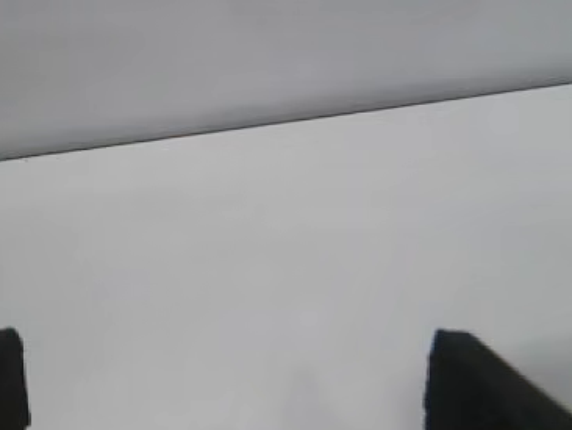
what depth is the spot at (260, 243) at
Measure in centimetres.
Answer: 31.6
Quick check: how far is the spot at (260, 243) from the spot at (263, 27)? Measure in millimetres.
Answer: 83
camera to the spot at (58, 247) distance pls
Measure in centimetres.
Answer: 30.0
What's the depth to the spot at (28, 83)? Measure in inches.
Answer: 11.6
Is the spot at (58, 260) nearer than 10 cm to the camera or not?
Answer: no
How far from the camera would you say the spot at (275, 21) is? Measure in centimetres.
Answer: 30.6
